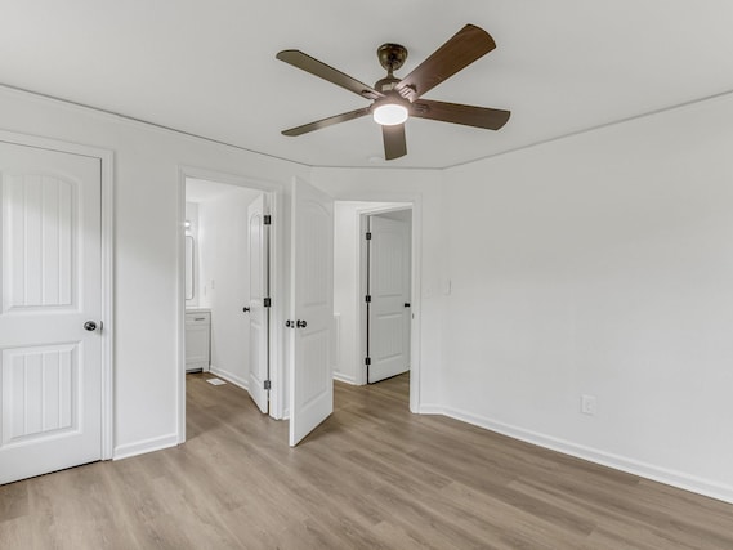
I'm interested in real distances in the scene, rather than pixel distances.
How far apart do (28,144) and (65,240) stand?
22.9 inches

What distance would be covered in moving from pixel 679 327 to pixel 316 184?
117 inches

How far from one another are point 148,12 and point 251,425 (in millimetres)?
2910

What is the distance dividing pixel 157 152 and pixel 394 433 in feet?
9.09

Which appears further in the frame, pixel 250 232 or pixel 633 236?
pixel 250 232

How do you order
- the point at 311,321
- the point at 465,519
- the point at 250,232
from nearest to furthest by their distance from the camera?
the point at 465,519 → the point at 311,321 → the point at 250,232

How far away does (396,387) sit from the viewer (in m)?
4.64

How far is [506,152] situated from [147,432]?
345 centimetres

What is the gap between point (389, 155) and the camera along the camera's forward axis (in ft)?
7.80

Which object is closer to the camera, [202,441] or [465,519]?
[465,519]

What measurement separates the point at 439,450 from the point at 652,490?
1302mm

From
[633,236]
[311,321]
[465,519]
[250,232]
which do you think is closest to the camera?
[465,519]

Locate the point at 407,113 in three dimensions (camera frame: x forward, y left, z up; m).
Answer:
(1.82, -0.19, 0.72)

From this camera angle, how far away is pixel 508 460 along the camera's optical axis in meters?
2.81

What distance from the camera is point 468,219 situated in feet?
11.7

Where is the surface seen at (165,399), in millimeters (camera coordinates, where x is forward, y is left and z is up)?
(2952, 1457, -907)

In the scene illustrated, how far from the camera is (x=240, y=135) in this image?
3035mm

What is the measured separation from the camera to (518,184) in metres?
3.23

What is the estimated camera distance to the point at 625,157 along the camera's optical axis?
8.70ft

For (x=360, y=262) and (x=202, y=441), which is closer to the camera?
(x=202, y=441)

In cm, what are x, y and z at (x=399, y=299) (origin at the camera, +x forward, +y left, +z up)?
(512, -43, -31)

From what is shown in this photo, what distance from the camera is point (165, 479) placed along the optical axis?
8.18 feet

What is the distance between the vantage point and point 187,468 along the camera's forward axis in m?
2.65
